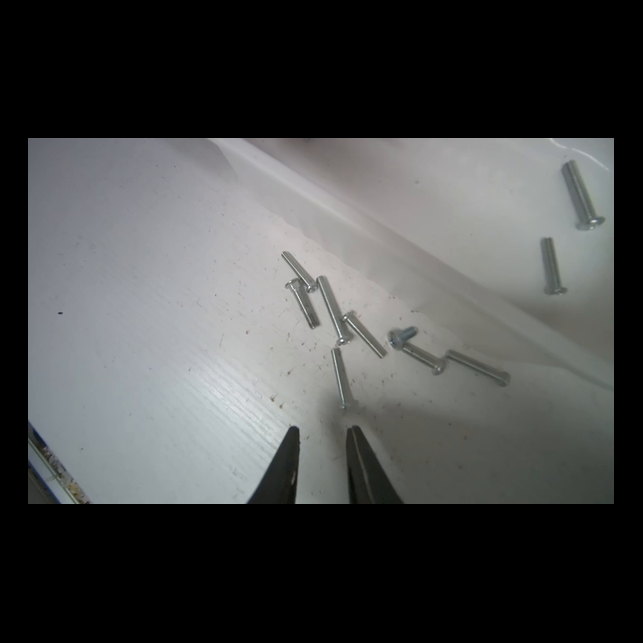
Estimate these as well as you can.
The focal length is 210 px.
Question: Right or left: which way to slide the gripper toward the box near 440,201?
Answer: right

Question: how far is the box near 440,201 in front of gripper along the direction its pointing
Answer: 0.09 m

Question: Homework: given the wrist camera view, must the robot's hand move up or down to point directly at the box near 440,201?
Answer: up

